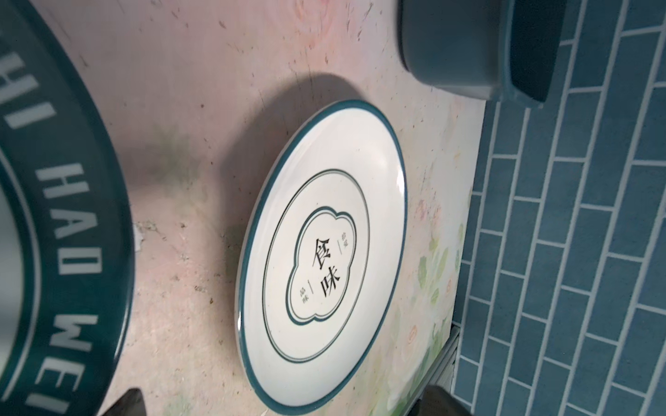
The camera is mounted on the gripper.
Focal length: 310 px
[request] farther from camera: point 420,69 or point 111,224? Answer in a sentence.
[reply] Point 420,69 sits farther back.
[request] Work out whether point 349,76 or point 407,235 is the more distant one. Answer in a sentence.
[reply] Point 407,235 is the more distant one.
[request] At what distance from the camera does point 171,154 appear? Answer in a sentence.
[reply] I'd say 111 mm.
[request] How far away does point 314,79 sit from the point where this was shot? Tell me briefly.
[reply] Roughly 176 mm.
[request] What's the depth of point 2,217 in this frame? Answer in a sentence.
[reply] I'd estimate 69 mm.
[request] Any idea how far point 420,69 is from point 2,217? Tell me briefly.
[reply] Approximately 255 mm.
